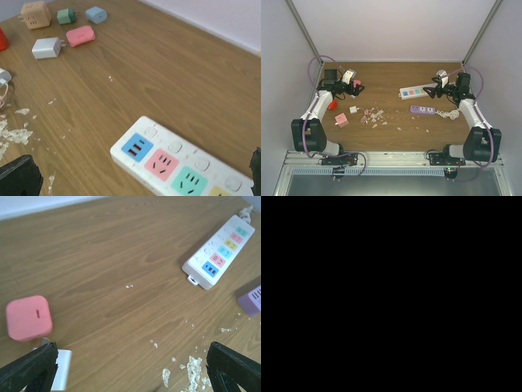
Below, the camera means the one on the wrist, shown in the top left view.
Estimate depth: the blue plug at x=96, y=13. It's about 60 cm away.
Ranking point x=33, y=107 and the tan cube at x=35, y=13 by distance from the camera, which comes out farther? It's the tan cube at x=35, y=13.
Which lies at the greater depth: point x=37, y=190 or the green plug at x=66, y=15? The green plug at x=66, y=15 is more distant.
